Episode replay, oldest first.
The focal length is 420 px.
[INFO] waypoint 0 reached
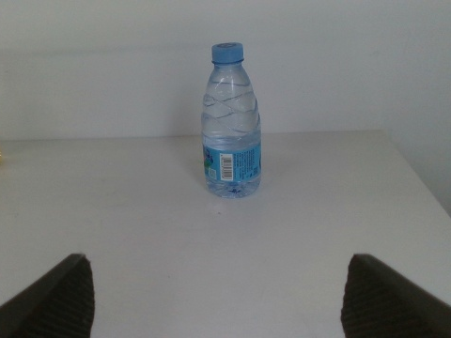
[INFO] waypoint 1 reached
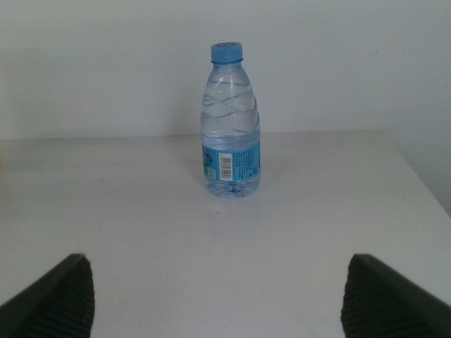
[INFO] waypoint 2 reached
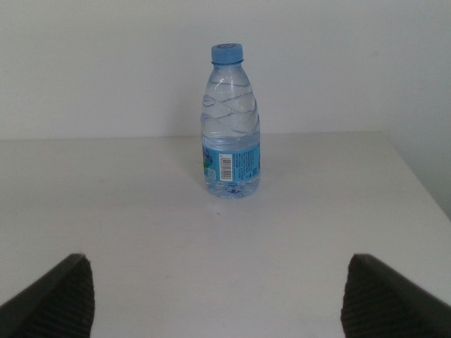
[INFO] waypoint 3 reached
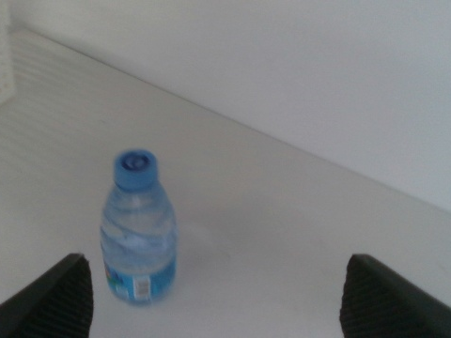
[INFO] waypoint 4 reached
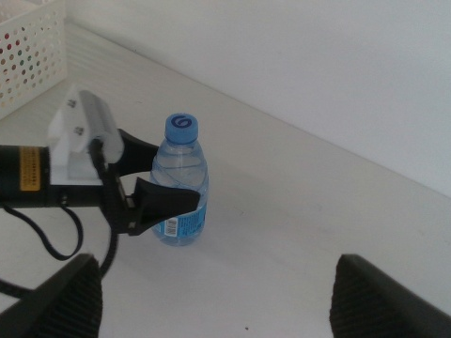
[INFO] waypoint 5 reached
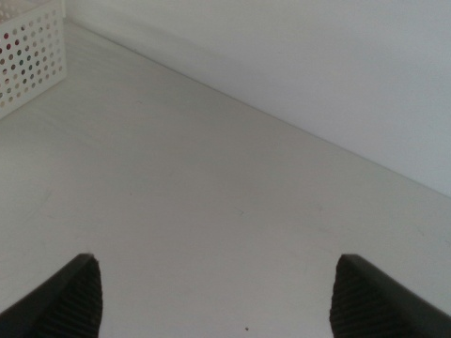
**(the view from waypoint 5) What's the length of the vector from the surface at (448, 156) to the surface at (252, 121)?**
28.4 cm.

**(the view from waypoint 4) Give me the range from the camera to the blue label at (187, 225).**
46.0 cm.

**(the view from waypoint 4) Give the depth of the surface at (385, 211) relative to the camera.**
58.5 cm.

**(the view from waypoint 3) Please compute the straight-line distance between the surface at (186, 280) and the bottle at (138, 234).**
13.1 cm.

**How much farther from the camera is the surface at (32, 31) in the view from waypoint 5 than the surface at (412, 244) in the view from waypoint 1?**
18.0 cm.

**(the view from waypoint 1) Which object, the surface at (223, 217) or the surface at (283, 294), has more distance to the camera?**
The surface at (223, 217).

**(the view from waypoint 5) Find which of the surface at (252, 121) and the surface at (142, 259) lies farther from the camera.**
The surface at (252, 121).

